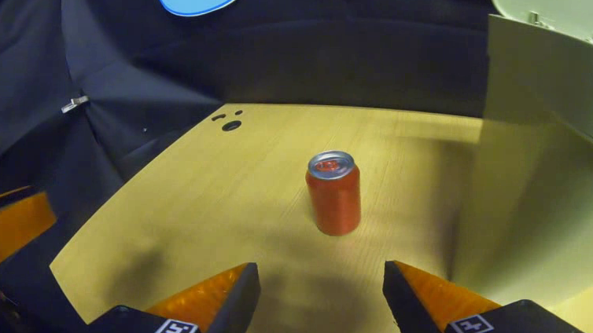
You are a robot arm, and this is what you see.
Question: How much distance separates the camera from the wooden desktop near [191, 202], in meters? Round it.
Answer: I'd say 0.46 m.

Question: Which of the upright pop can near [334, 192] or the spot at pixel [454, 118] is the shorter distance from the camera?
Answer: That's the upright pop can near [334, 192].

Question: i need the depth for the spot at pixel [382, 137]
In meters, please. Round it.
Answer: Its depth is about 0.48 m.

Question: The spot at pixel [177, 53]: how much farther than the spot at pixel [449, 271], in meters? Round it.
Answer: 0.33 m more distance.

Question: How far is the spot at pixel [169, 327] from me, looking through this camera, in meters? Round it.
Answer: Around 0.07 m.

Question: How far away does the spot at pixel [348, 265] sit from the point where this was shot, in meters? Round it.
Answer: It's 0.29 m away.

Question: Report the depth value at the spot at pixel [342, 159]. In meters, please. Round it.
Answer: Depth: 0.28 m.

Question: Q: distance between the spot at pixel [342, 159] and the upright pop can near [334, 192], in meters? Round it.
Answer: approx 0.05 m

